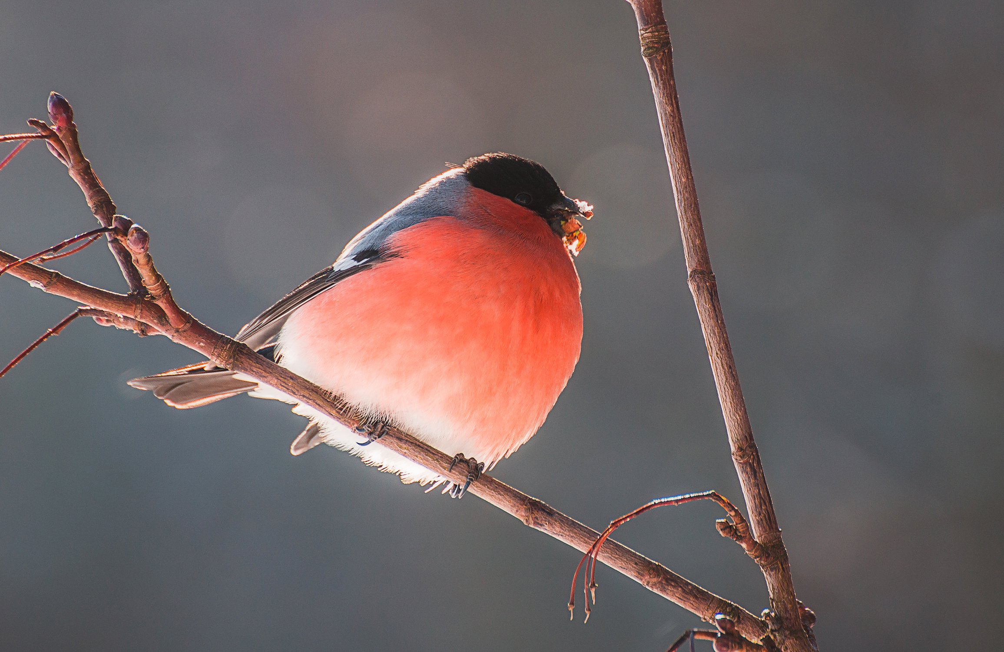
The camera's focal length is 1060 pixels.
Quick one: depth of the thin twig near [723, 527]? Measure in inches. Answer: 11.0 inches
